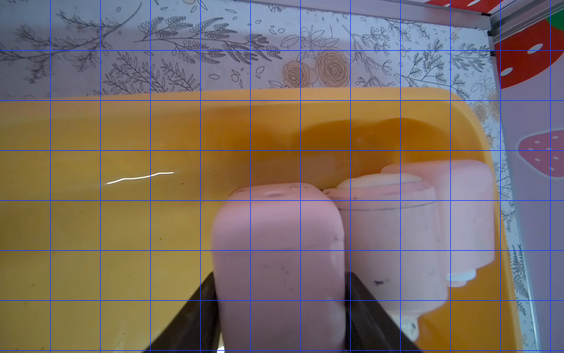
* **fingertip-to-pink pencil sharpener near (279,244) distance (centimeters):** 3.7
